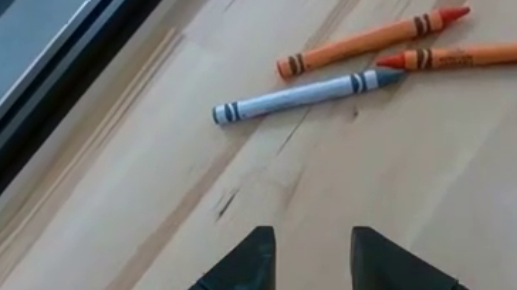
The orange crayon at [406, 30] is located 14.2 cm from the end effector's fingertips.
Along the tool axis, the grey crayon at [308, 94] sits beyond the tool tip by 11.9 cm.
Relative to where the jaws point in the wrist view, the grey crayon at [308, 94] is 1.5 cm up.
